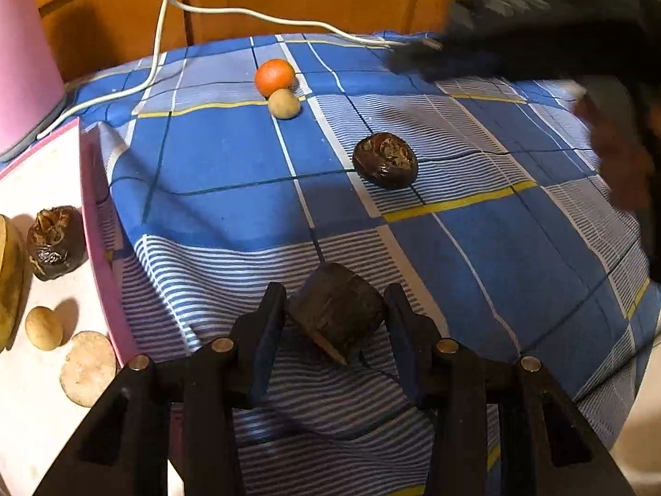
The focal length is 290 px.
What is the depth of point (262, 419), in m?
0.091
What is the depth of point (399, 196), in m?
0.188
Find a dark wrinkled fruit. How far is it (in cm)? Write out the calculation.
Pixel: (383, 159)
Opposite edges: (357, 144), (416, 176)
Size in the image = sqrt((416 - 357)**2 + (176 - 144)**2) = 67 px
Actual size ~ 4.5 cm
Depth = focal length * actual size / size in the image = 290 * 4.5 / 67 = 19.5 cm
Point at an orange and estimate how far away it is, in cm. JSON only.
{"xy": [274, 74], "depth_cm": 23.5}
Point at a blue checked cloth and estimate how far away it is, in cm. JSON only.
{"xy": [506, 242], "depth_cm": 16.9}
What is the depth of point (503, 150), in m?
0.249
